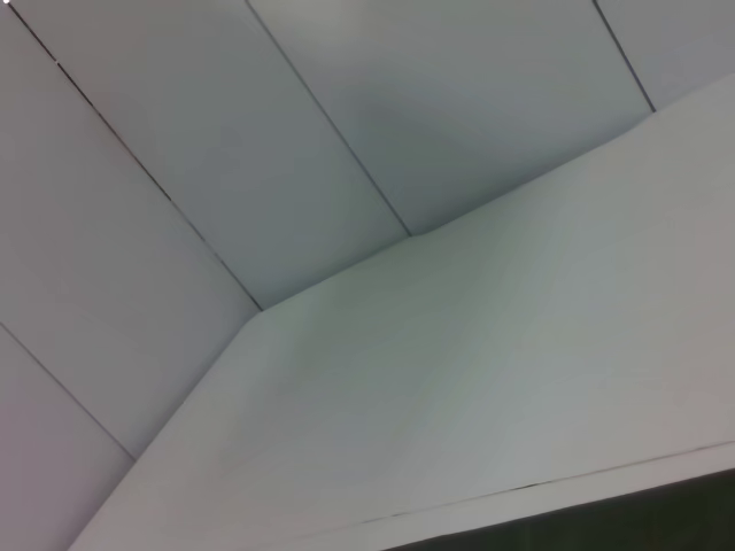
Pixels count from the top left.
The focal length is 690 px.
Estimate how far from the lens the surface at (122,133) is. roughly 1.187 m
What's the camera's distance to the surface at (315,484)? roughly 0.651 m
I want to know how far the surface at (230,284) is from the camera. roughly 1.297 m
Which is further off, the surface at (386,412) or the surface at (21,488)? the surface at (21,488)
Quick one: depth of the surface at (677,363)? roughly 0.479 m
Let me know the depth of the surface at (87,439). roughly 1.024 m
